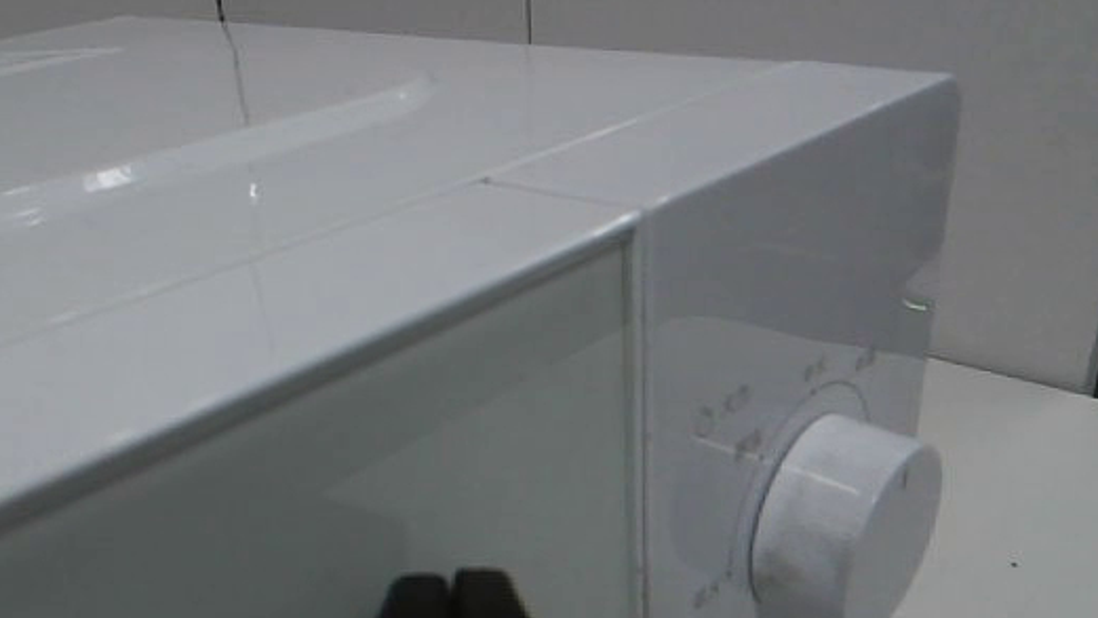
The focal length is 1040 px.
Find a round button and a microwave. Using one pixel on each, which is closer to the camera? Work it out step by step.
Round button: at (852, 498), depth ≈ 16.6 cm
Microwave: at (190, 330), depth ≈ 10.7 cm
Depths: 10.7 < 16.6
Closer: microwave
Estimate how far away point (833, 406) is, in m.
0.181
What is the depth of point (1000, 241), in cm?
55.1
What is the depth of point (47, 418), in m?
0.092
